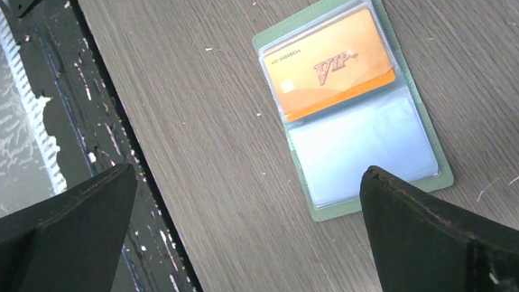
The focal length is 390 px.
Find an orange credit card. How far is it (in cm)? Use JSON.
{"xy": [332, 65], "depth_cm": 28.1}
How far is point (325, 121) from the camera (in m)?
0.291
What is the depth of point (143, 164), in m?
0.389
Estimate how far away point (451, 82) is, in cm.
26.2
